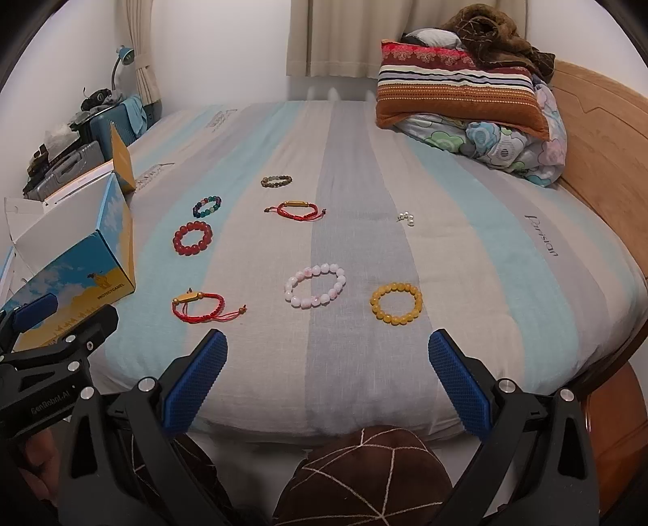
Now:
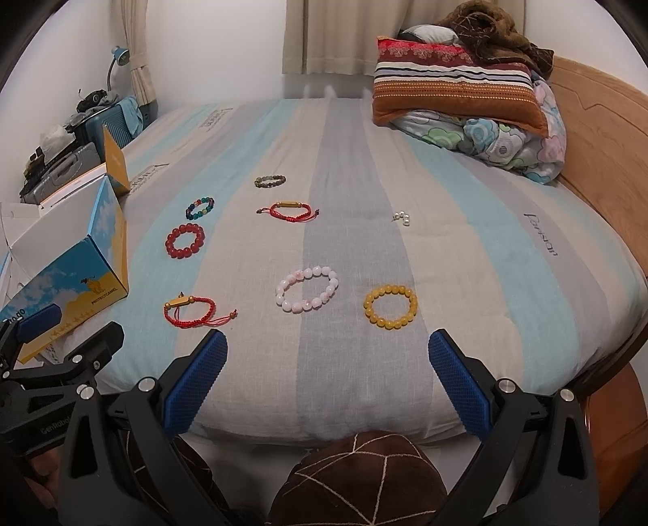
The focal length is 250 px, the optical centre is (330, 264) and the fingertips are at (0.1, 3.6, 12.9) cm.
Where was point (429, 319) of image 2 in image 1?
[434, 316]
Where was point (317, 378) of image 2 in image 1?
[326, 372]
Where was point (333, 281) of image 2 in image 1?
[341, 278]
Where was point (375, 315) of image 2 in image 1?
[382, 312]
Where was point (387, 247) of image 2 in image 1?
[392, 248]
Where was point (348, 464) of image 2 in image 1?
[357, 457]
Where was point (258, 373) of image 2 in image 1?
[268, 368]
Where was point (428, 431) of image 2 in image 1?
[432, 427]
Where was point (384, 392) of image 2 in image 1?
[391, 386]
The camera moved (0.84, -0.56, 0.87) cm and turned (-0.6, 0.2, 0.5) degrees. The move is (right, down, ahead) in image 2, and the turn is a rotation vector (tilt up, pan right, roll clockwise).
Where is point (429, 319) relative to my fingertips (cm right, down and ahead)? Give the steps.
Match in image 1: (434, 316)
Lens distortion: small
Without the rotation = (434, 316) rotated by (0.6, -0.2, -0.5) degrees = (433, 312)
Parallax in y = 312 - 319 = -7 px, too small to triangulate
Depth by eye: about 28.0 cm
Right of the camera: about 11.9 cm
Down from the camera: about 6.6 cm
Offset = (right, down, depth) - fingertips = (11.9, 6.6, 28.0) - (0.1, 3.6, 12.9) = (11.8, 3.0, 15.1) cm
Would closing now pinch that exact spot? no
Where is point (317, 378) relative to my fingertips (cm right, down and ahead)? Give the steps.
Match in image 1: (326, 372)
Lens distortion: small
Without the rotation = (326, 372) rotated by (0.6, -0.2, -0.5) degrees = (326, 369)
Parallax in x = 326 - 317 = 9 px, too small to triangulate
Depth by eye: about 23.3 cm
Right of the camera: about -1.3 cm
Down from the camera: about 11.4 cm
Offset = (right, down, depth) - fingertips = (-1.3, 11.4, 23.3) - (0.1, 3.6, 12.9) = (-1.4, 7.8, 10.4) cm
Would closing now pinch that exact spot? no
